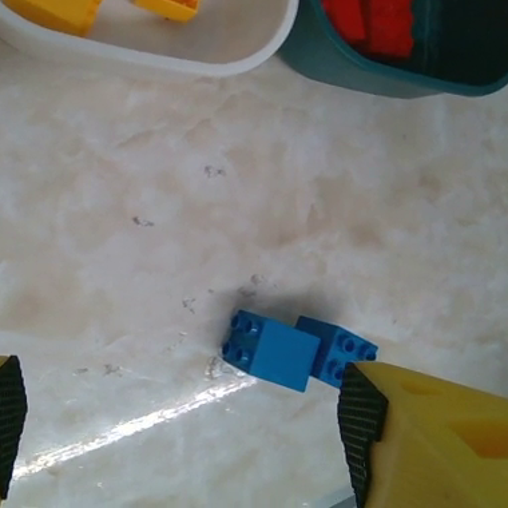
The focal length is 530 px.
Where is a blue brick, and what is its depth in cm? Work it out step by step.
Location: (265, 348)
Opposite edges: (228, 336), (311, 363)
Apparent span = sqrt((311 - 228)^2 + (363 - 336)^2) = 87 px
Physical span ≈ 4.8 cm
Depth = focal length * physical span / apparent span = 530 * 4.8 / 87 = 29.2 cm
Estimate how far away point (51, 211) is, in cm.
27.8
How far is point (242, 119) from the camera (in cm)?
32.2
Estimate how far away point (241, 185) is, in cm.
31.9
